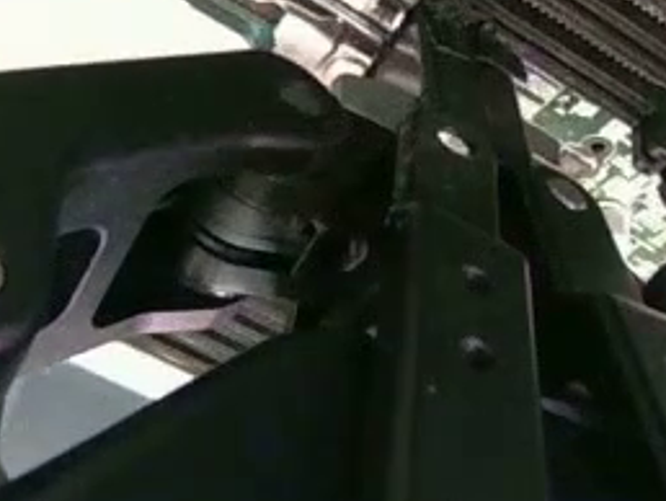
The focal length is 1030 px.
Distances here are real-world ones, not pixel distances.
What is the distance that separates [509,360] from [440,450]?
0.014 m

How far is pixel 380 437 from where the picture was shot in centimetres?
7.3

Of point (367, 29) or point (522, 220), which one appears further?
point (367, 29)

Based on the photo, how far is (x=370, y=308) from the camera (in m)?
0.092

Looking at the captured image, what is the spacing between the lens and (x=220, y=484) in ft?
0.234

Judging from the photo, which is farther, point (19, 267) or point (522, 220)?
point (522, 220)

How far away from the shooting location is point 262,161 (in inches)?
4.05

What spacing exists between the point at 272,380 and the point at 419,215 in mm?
23

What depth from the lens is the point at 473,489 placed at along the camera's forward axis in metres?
0.070

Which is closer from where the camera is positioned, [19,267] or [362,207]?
[19,267]

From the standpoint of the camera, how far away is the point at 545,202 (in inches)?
4.70

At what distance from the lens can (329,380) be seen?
0.083 meters

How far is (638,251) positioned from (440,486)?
0.136 metres

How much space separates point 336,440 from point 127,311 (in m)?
0.035

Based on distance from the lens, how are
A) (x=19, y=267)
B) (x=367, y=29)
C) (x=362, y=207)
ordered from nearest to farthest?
(x=19, y=267) → (x=362, y=207) → (x=367, y=29)

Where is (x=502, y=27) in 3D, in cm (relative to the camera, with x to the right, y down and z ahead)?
(2.6, -3.5, 15.6)

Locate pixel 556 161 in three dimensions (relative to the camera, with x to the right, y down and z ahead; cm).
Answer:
(3.8, -1.5, 17.5)

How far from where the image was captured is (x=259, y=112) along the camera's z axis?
0.103m

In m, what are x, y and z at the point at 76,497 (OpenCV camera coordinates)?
(-0.016, 0.015, 0.066)

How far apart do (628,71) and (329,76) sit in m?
0.048

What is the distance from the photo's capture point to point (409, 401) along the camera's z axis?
0.075 m

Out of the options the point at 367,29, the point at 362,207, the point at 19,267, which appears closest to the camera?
the point at 19,267

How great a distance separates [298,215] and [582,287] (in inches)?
1.20
